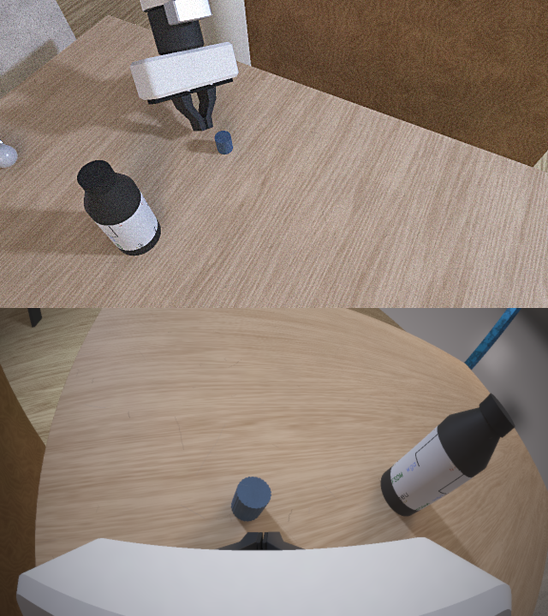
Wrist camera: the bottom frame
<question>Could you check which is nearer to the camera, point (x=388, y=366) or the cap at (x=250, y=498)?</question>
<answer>the cap at (x=250, y=498)</answer>
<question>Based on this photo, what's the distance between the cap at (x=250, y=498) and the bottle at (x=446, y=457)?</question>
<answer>about 0.138 m</answer>
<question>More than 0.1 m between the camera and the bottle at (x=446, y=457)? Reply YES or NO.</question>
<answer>YES</answer>
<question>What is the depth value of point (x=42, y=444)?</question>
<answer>about 0.519 m</answer>
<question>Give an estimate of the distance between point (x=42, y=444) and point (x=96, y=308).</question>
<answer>about 1.962 m</answer>
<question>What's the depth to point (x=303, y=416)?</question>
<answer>about 0.221 m</answer>
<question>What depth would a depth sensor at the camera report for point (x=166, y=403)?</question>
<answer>about 0.182 m</answer>
